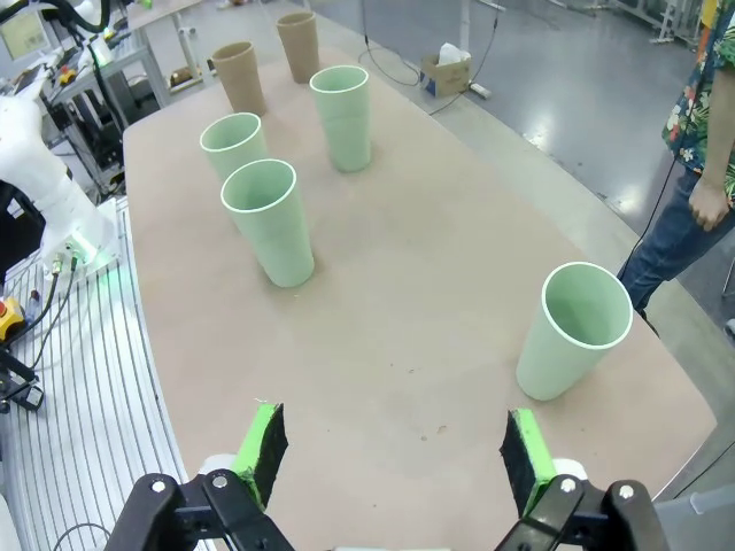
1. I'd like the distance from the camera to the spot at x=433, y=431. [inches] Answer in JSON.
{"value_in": 16.9}
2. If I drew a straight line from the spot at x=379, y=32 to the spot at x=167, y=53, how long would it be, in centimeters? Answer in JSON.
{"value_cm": 196.9}
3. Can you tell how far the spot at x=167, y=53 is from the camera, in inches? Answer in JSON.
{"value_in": 120.6}
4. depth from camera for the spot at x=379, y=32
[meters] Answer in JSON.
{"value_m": 3.061}
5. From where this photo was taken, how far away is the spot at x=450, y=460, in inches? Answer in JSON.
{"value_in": 16.1}
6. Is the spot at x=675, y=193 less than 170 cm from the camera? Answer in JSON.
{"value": true}
